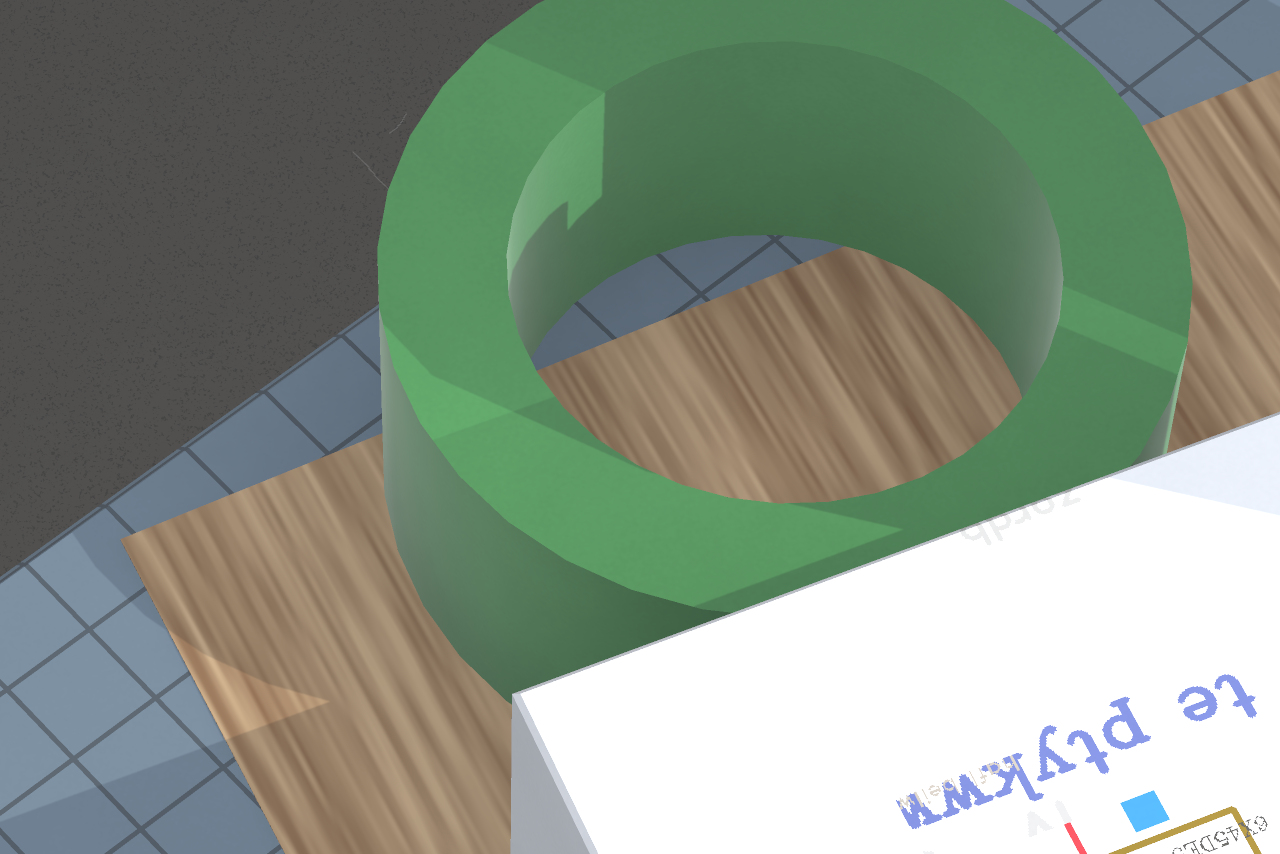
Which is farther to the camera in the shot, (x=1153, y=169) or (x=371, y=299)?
(x=371, y=299)

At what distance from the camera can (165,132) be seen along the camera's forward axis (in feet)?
6.368

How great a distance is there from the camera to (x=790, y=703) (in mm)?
713

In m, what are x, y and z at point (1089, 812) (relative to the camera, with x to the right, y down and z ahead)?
(0.056, 0.048, 0.706)

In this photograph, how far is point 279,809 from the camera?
786 mm

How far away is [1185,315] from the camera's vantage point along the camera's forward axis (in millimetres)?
775

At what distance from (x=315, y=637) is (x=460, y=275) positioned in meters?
0.060

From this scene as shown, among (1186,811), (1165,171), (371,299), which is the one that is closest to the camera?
(1186,811)

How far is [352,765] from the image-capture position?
2.592ft

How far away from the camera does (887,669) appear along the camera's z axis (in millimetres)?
716

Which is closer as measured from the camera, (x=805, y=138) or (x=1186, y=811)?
(x=1186, y=811)

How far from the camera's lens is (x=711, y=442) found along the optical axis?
0.820 meters

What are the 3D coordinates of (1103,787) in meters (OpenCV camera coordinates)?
(0.057, 0.045, 0.708)

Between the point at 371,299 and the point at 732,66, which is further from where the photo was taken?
the point at 371,299

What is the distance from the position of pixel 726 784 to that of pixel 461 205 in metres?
0.112

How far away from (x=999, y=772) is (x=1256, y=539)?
0.158 ft

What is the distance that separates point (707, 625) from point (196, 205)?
122.1 cm

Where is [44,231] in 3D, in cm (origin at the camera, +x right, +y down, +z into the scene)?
(-20.0, -6.6, 191.8)

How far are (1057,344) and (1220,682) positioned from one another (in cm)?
7.3

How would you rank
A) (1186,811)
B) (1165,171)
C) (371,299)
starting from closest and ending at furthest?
1. (1186,811)
2. (1165,171)
3. (371,299)

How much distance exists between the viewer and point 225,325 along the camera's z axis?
1900mm

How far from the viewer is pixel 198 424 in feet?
6.163

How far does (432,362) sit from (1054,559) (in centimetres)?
9.5
